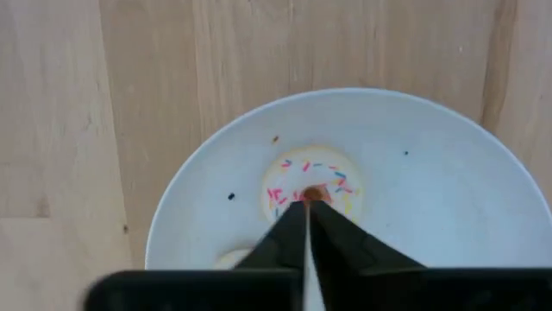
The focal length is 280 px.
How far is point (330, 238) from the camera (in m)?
0.072
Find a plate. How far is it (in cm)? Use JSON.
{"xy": [448, 190], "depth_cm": 13.6}
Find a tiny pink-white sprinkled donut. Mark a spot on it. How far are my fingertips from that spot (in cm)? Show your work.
Where the fingertips would meet: pixel (303, 207), depth: about 11.0 cm
Tiny pink-white sprinkled donut: pixel (332, 176), depth: about 13.6 cm
Forward = object depth - fingertip depth = 13.6 - 11.0 = 2.6 cm
Right of the fingertips: about 1.6 cm
Down from the fingertips: about -1.0 cm
Straight-line distance = sqrt(forward^2 + right^2 + down^2) = sqrt(2.6^2 + 1.6^2 + (-1.0)^2) = 3.2 cm
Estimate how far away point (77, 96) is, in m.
0.141
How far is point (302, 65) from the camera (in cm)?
13.2
